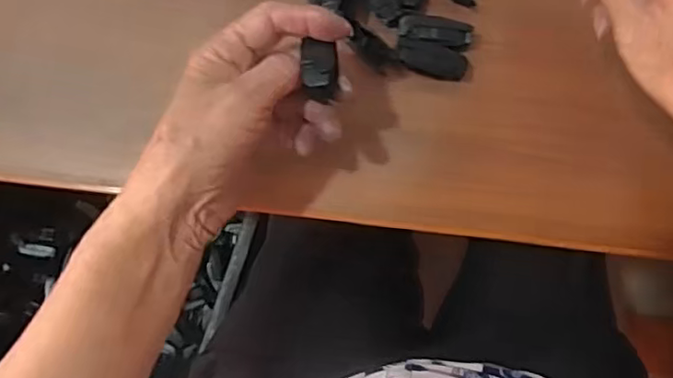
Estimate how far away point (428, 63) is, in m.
0.379
